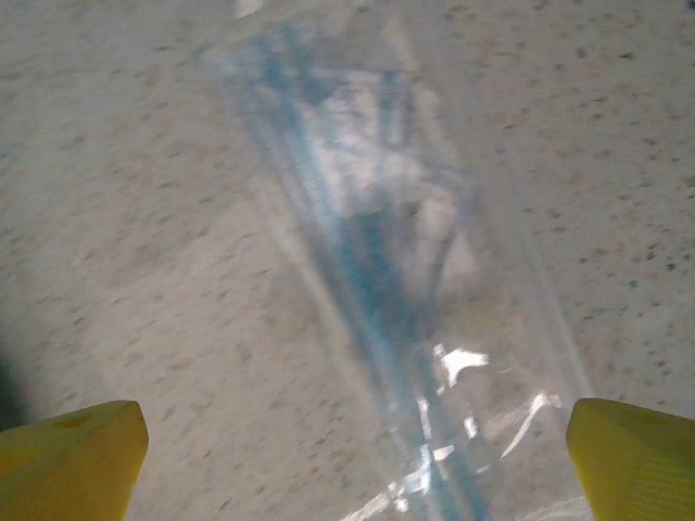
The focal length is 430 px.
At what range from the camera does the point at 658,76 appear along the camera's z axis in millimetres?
146

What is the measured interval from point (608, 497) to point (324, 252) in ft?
0.37

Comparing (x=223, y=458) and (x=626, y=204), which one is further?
(x=223, y=458)

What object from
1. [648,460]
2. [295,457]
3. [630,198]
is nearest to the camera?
[648,460]

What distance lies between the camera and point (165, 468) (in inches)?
7.11

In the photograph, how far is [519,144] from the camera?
152 mm

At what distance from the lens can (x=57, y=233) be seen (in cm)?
17.2

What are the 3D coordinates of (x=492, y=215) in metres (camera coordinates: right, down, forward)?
(0.053, -0.018, 0.156)

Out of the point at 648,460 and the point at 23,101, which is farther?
the point at 23,101

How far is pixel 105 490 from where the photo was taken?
0.08 metres

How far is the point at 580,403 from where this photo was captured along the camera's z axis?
0.294 feet

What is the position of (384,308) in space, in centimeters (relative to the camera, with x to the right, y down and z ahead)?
(1.4, 1.7, 16.3)

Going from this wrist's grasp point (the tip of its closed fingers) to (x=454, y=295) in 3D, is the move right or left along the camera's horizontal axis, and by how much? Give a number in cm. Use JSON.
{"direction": "right", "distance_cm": 3.8}

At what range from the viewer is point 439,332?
6.38 inches

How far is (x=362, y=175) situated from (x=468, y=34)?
62mm

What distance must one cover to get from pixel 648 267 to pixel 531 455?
83 mm

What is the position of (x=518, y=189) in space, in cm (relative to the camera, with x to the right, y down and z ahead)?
(6.2, -2.7, 15.4)

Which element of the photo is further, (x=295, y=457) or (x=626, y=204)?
(x=295, y=457)

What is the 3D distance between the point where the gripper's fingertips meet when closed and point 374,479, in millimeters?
95

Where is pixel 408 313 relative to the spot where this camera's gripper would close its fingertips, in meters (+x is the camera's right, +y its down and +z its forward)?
(0.021, -0.016, 0.069)

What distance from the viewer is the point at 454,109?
0.15 m

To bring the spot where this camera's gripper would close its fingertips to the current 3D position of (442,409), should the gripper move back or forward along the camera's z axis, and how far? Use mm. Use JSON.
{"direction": "forward", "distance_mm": 73}

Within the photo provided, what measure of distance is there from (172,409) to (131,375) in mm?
22

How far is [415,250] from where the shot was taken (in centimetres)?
16.0

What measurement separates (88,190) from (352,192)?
106 millimetres

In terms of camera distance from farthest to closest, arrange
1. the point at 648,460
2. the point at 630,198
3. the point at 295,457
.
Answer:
1. the point at 295,457
2. the point at 630,198
3. the point at 648,460

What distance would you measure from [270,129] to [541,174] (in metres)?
0.10
